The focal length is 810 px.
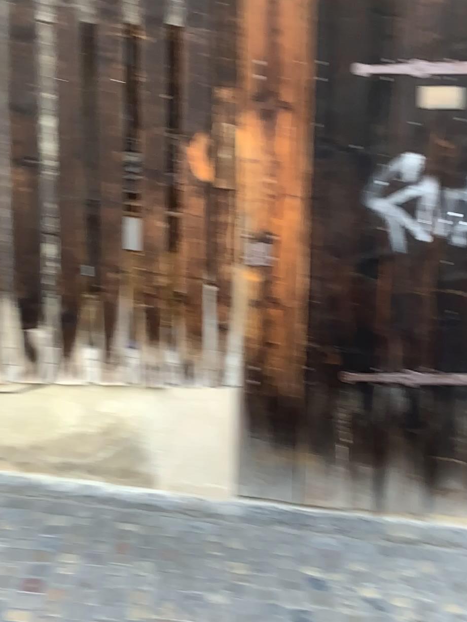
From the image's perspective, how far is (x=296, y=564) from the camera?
3379 mm

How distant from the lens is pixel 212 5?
11.4ft

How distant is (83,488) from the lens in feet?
12.5

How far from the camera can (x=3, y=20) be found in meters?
3.53

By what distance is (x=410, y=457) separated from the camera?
12.5ft

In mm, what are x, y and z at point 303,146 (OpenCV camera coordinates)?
(312, -732, 3565)

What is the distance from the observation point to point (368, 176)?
3579 mm

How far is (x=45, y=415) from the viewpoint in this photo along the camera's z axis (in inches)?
151

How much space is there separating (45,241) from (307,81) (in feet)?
4.53

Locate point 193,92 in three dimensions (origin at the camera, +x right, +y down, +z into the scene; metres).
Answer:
(-0.18, -0.97, 3.55)

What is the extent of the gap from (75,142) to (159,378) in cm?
114

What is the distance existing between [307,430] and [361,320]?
1.89 ft

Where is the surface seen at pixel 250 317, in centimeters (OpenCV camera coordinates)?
(8, 3, 372)

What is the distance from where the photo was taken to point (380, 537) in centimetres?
371

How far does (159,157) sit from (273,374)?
44.0 inches

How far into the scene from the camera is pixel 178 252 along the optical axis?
3.67 metres

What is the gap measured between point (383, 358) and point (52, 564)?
66.1 inches

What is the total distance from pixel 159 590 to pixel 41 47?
2.33m
